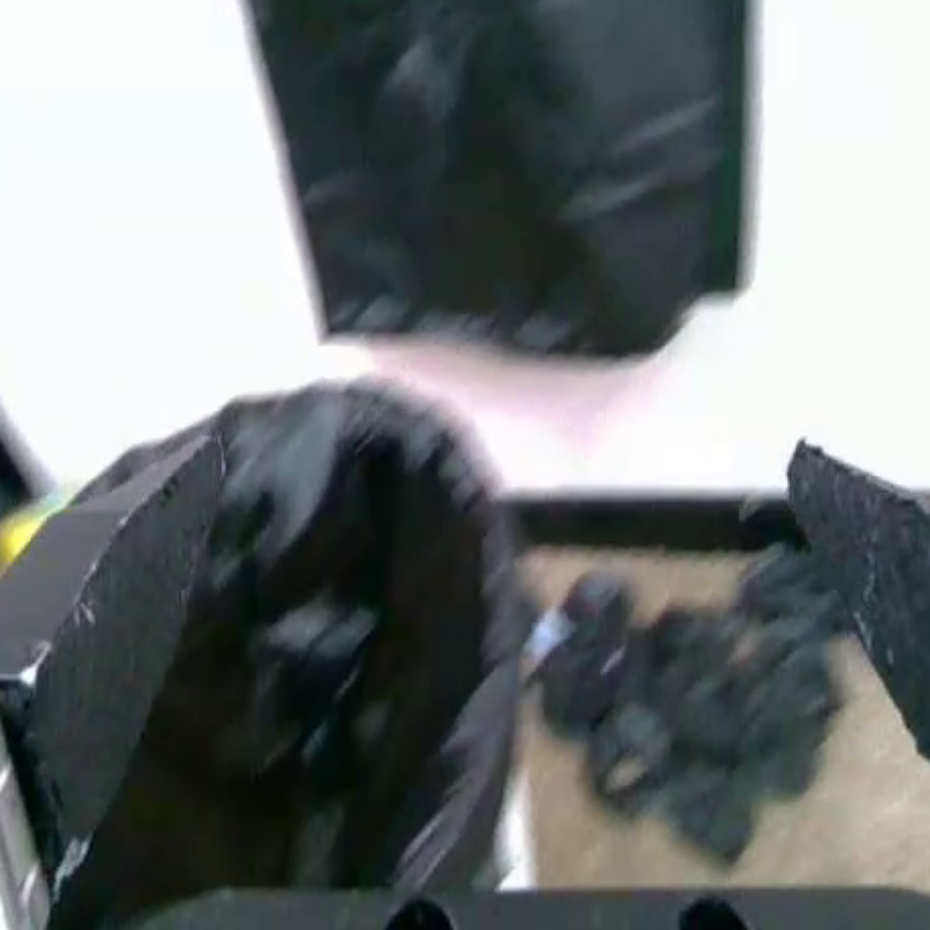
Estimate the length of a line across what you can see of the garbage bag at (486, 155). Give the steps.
Real size ≈ 29.7 cm
Opposite edges: (287, 155), (741, 155)
Size in the image = 741 - 287 = 454 px
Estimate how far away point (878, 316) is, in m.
0.43
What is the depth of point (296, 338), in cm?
58.0
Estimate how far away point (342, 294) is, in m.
0.50
